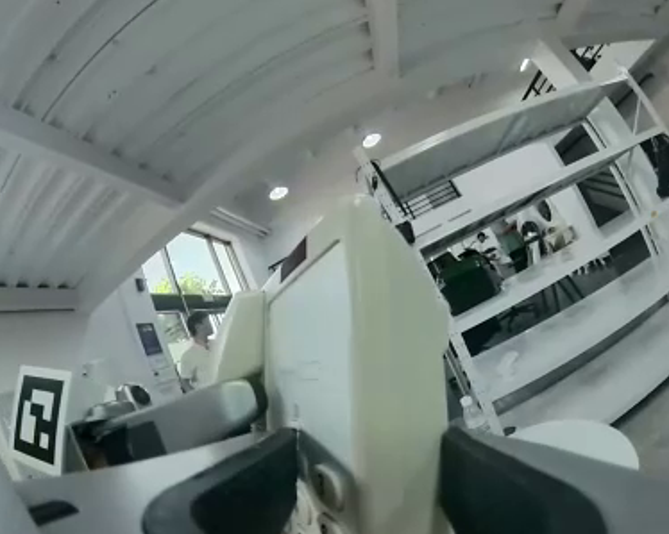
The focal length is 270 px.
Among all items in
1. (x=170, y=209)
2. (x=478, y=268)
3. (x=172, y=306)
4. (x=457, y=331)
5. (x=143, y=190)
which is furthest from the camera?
(x=172, y=306)

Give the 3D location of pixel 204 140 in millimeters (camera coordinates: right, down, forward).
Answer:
(-993, -977, 1919)

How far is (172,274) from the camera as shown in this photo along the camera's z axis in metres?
4.878

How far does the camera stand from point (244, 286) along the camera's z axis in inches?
284.00

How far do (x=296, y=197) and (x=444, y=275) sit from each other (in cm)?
686.4

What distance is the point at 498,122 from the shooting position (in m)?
1.225

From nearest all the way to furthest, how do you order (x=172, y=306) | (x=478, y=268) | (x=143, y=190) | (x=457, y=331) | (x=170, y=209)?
(x=457, y=331)
(x=478, y=268)
(x=143, y=190)
(x=170, y=209)
(x=172, y=306)

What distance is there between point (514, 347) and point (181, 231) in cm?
283.7

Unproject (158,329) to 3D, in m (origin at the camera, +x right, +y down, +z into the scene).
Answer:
(-2.602, 0.857, 3.569)

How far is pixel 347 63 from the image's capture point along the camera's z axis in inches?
70.79

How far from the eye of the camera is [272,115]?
79.03 inches

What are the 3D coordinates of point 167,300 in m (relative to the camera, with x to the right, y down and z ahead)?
(-2.981, 0.545, 4.431)

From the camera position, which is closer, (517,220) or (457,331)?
(457,331)

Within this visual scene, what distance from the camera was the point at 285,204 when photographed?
25.326 feet

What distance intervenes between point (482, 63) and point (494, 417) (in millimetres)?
2591

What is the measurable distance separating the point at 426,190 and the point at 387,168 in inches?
26.04

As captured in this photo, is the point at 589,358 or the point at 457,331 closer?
the point at 457,331

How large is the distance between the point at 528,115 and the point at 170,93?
2.128 metres

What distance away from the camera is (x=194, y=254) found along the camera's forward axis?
233.62 inches

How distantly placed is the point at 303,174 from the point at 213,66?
6.395m

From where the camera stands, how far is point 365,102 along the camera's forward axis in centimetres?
190.3

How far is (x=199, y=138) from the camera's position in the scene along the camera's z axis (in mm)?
1875

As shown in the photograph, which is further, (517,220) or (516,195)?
(517,220)
